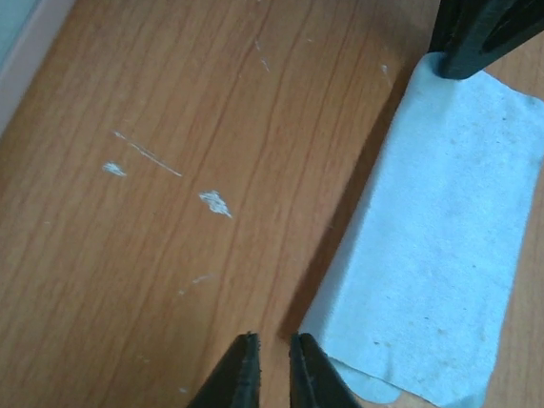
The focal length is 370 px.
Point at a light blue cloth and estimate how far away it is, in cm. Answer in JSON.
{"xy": [407, 313], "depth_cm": 13.9}
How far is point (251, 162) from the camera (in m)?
0.143
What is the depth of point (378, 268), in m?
0.141
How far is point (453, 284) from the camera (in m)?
0.144
